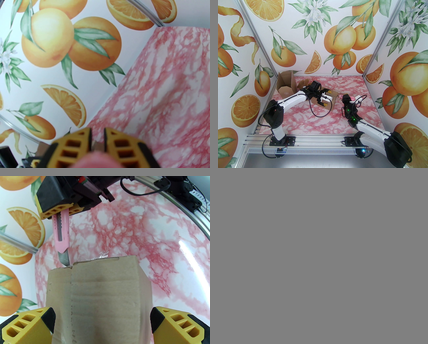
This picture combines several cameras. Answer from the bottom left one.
[request] Distance from the jaw tips to the blade near column 64, row 259 along the approach axis?
A. 39 mm
B. 20 mm
C. 77 mm
D. 151 mm
[reply] C.
[request] Checking alignment with the pink utility knife near column 61, row 236: does the arm go left or right?
A. left
B. right
[reply] A.
[request] How far is the pink utility knife near column 61, row 236 in front of your fingers, counting only the direction they point?
A. 20 mm
B. 80 mm
C. 41 mm
D. 10 mm
[reply] B.
[request] Determine whether the blade near column 64, row 259 is positioned to the right of the gripper in the frame.
A. No
B. Yes
[reply] A.
[request] State the up/down offset of the pink utility knife near column 61, row 236 from the gripper's pointing line in the gripper frame.
A. up 47 mm
B. down 47 mm
[reply] A.
[request] Would the jaws have to travel up or down in the wrist-cam image to be aimed directly at the blade near column 64, row 259?
A. down
B. up
[reply] B.
